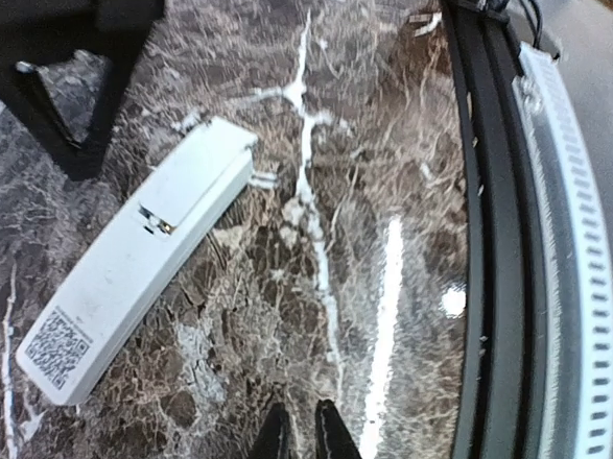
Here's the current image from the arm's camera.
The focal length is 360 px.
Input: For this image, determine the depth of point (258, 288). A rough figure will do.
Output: 164 millimeters
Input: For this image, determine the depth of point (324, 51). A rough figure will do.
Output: 234 millimeters
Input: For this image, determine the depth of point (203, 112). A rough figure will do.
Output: 201 millimeters
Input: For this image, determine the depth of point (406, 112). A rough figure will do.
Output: 218 millimeters
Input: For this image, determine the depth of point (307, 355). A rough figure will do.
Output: 154 millimeters
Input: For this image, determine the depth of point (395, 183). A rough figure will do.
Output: 195 millimeters
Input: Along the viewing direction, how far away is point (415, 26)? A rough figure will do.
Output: 263 millimeters
